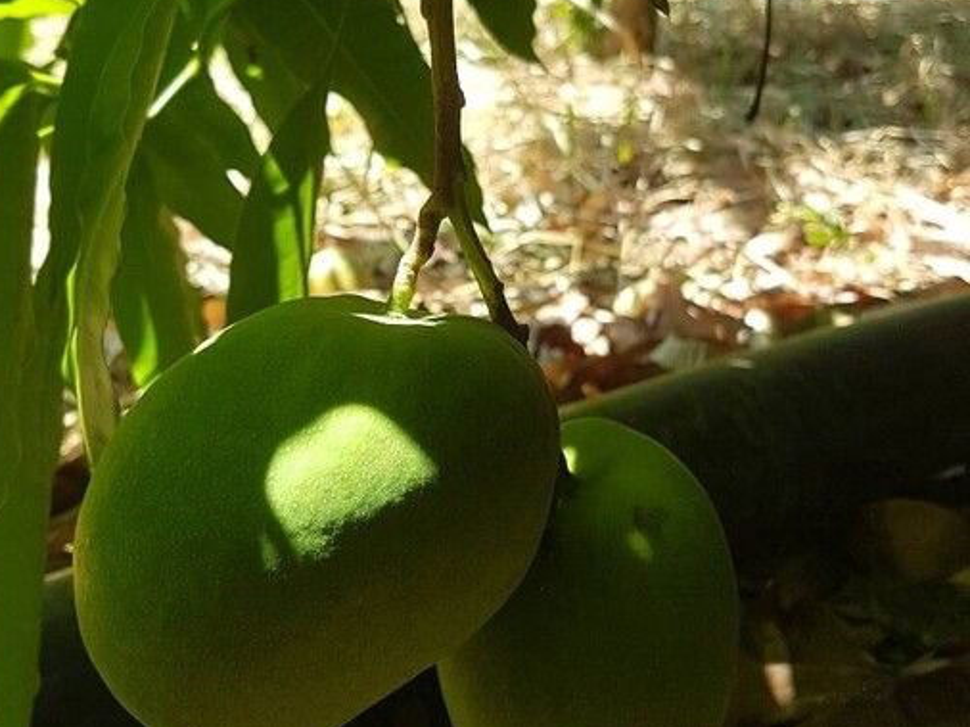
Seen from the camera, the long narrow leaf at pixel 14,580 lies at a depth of 66.7 centimeters.
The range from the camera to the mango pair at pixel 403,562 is 50.1 centimeters.
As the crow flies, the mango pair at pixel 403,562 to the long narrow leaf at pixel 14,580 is 20.4 centimeters.
